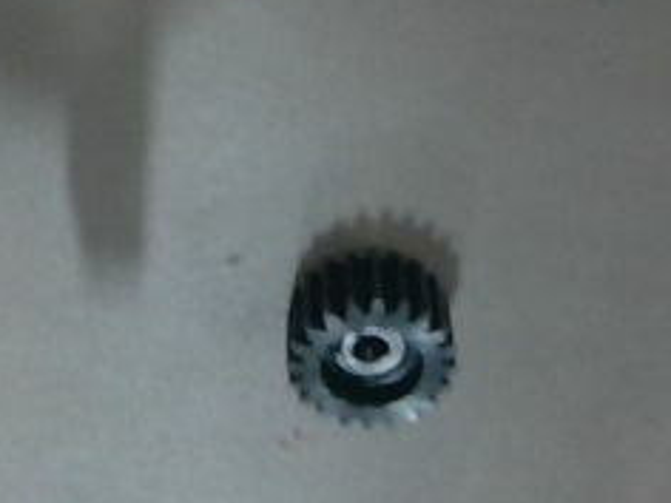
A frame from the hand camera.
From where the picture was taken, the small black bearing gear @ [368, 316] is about 0.184 m away.
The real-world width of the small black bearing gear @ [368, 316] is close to 0.023 m.
